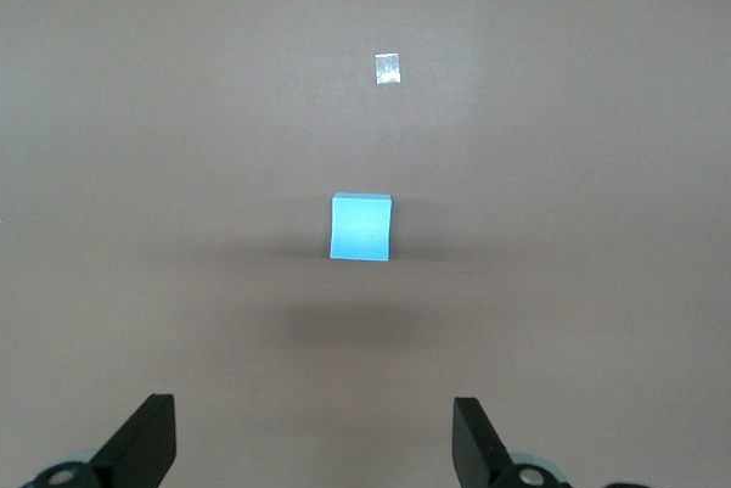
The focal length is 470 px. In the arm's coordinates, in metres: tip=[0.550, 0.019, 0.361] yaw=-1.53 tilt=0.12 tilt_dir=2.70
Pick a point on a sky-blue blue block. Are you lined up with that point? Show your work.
Sky-blue blue block: pixel (359, 216)
Spot straight below the gripper: (352, 232)
Offset right in the image ≈ 0.007 m
Offset up in the image ≈ 0.016 m
Image right, in the arm's axes = (cos(yaw), sin(yaw)) = (cos(-1.53), sin(-1.53)) = (0.041, -0.999)
Image up, in the arm's axes = (-sin(yaw), cos(yaw)) = (0.999, 0.041)
Move = offset right * image right + offset up * image up = 0.007 * (0.041, -0.999) + 0.016 * (0.999, 0.041) = (0.016, -0.006) m
Target = tip + move = (0.550, 0.019) + (0.016, -0.006) = (0.566, 0.013) m
Length of the move = sqrt(0.016^2 + (-0.006)^2) = 0.017 m
Lined up (within 0.02 m)? 0.017 < 0.02, so yes
